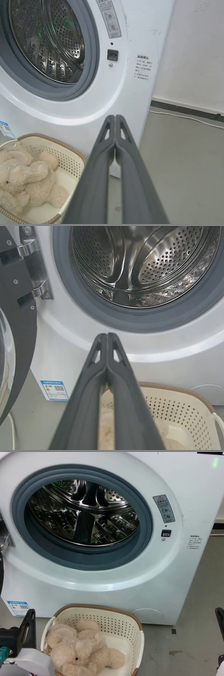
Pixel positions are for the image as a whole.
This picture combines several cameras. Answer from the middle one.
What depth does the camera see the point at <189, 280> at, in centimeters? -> Roughly 42.0 centimeters.
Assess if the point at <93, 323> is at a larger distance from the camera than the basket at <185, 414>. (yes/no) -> No.
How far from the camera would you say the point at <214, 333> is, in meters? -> Roughly 0.422 meters.
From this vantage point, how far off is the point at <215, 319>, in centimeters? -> Roughly 40.1 centimeters.
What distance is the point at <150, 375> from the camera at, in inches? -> Roughly 20.1 inches.
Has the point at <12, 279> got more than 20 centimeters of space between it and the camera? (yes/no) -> Yes.
